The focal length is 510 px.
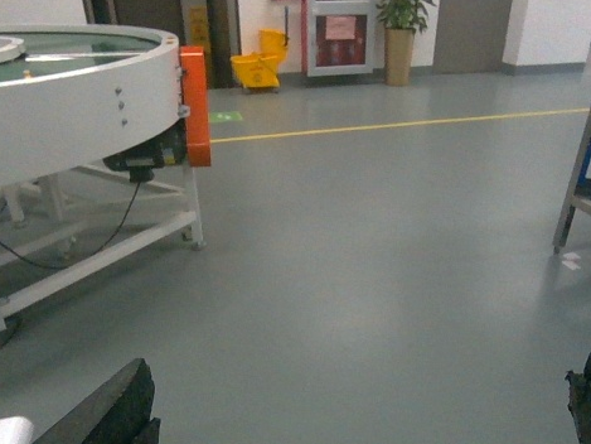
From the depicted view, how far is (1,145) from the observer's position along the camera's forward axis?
1.268m

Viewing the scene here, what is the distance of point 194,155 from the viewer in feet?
6.202

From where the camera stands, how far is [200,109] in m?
1.897

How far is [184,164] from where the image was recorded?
2057mm

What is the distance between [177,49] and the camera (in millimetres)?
1823

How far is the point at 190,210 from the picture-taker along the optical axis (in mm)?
2163

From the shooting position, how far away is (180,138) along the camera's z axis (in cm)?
188.3
